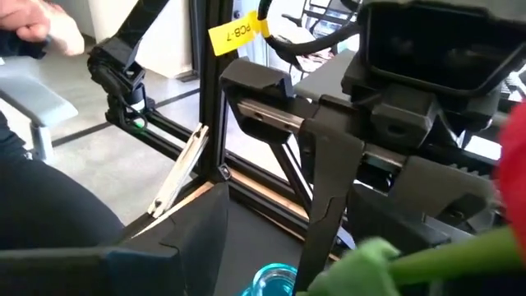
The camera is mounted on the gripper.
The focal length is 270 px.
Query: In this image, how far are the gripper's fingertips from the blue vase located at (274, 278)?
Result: That's about 128 mm.
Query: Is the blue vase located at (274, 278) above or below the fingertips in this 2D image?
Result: The blue vase located at (274, 278) appears below the fingertips in the 2D image.
